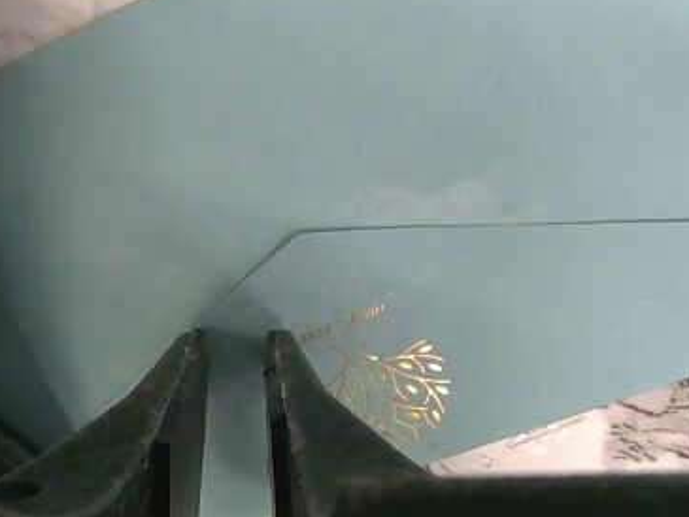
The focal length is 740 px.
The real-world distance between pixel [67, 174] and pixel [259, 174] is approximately 0.04 m.
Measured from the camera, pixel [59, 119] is 0.13 m away.
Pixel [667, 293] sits 0.15 m from the camera.
